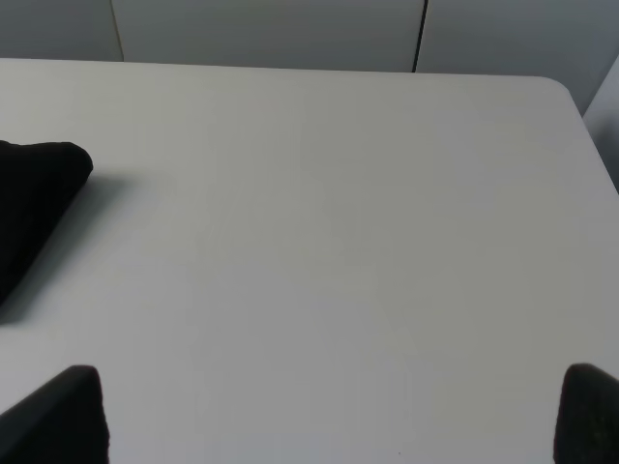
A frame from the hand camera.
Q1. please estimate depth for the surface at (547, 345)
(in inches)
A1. 17.0 in.

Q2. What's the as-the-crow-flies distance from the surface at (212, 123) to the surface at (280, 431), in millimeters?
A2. 333 mm.

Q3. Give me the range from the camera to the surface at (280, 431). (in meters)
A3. 0.377 m.

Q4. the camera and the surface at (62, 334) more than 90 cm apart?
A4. No.

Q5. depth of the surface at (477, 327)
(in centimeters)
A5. 44.0 cm.

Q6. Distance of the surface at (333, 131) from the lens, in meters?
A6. 0.595 m.

